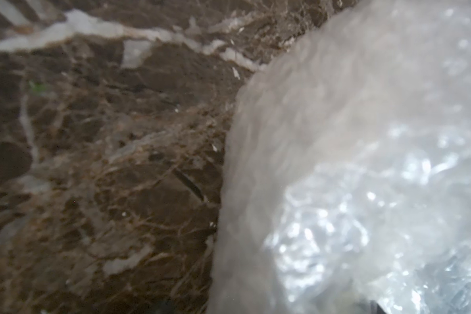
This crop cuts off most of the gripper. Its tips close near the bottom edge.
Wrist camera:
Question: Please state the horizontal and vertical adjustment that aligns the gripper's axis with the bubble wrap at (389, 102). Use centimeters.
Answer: Right by 2.8 centimeters / up by 7.2 centimeters.

